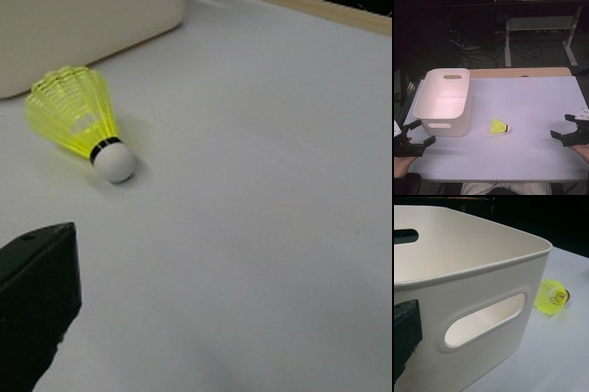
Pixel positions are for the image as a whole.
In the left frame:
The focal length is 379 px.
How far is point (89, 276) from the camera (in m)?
0.213
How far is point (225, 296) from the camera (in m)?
0.196
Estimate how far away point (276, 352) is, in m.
0.173
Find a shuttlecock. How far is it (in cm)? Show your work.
Position in the image: (82, 120)
Opposite edges: (69, 149), (106, 91)
Apparent size = sqrt((106 - 69)^2 + (149 - 91)^2) = 69 px
True size ≈ 5.0 cm
Distance = focal length * true size / apparent size = 379 * 5.0 / 69 = 27.5 cm
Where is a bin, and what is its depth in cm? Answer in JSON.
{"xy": [44, 39], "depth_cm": 33.9}
